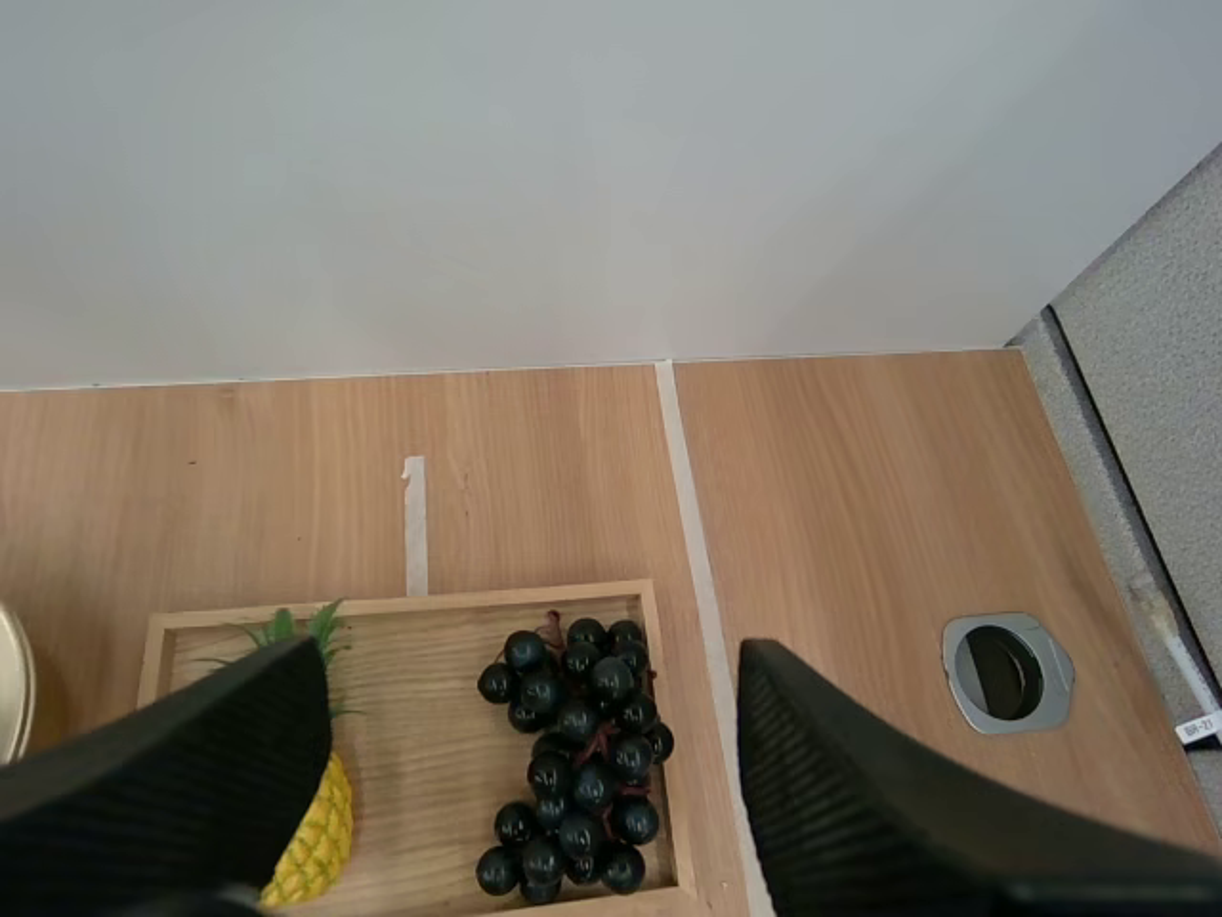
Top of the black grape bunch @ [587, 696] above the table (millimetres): 63
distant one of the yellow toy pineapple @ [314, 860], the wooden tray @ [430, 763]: wooden tray
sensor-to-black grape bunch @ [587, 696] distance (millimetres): 355
